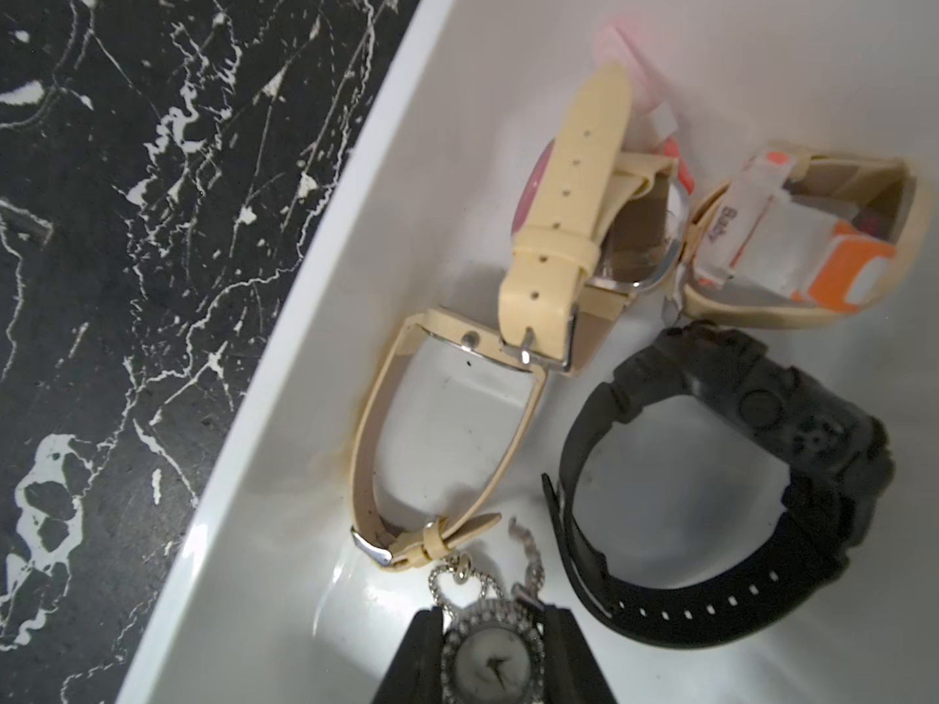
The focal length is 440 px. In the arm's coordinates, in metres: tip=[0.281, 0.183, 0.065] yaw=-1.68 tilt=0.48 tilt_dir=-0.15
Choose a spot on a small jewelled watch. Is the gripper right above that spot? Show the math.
Small jewelled watch: at (490, 669)
Where the gripper would land: (522, 633)
Offset right in the picture ≈ -0.006 m
Offset up in the picture ≈ -0.002 m
Picture right, in the arm's axes = (cos(yaw), sin(yaw)) = (cos(-1.68), sin(-1.68)) = (-0.109, -0.994)
Picture up, in the arm's axes = (-sin(yaw), cos(yaw)) = (0.994, -0.109)
Move = offset right × picture right + offset up × picture up = -0.006 × (-0.109, -0.994) + (-0.002) × (0.994, -0.109) = (-0.001, 0.006) m
Goal = tip + move = (0.281, 0.183) + (-0.001, 0.006) = (0.280, 0.189) m
Distance to move = √((-0.001)² + 0.006²) = 0.006 m
Lined up (within 0.02 m)? 0.006 < 0.02, so yes
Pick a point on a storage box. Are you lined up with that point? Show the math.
Storage box: at (292, 416)
Where the gripper would land: (522, 633)
Offset right in the picture ≈ -0.048 m
Offset up in the picture ≈ 0.043 m
Picture right, in the arm's axes = (cos(yaw), sin(yaw)) = (cos(-1.68), sin(-1.68)) = (-0.109, -0.994)
Picture up, in the arm's axes = (-sin(yaw), cos(yaw)) = (0.994, -0.109)
Move = offset right × picture right + offset up × picture up = -0.048 × (-0.109, -0.994) + 0.043 × (0.994, -0.109) = (0.048, 0.043) m
Goal = tip + move = (0.281, 0.183) + (0.048, 0.043) = (0.329, 0.226) m
Distance to move = √(0.048² + 0.043²) = 0.064 m
Lined up (within 0.02 m)? 0.064 ≥ 0.02, so no
